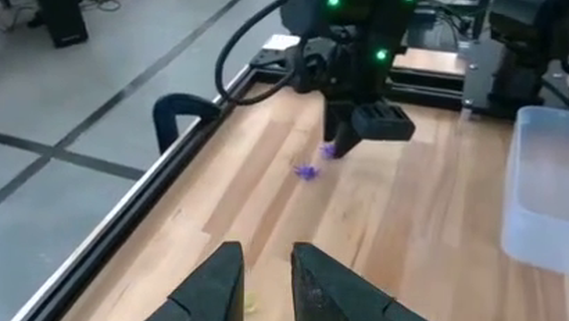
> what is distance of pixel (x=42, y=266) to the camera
1.56m
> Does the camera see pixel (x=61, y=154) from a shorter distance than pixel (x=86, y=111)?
Yep
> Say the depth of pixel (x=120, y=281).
0.42m
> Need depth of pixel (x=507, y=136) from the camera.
0.61m
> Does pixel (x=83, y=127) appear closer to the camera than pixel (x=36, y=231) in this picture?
Nope
